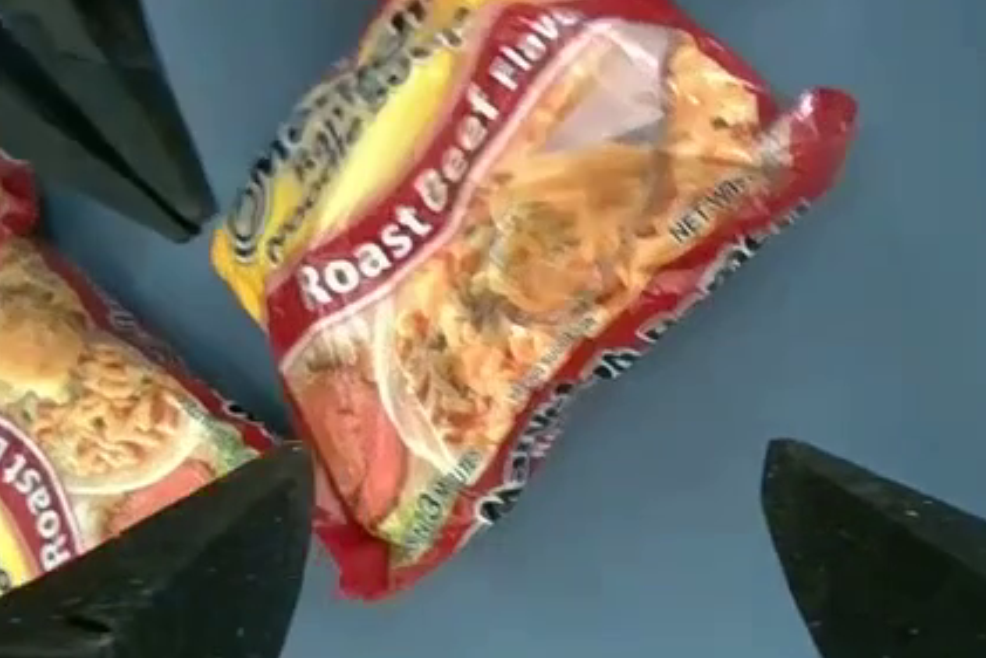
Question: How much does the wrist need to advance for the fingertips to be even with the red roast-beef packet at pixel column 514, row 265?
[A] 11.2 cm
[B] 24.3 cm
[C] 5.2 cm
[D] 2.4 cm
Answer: C

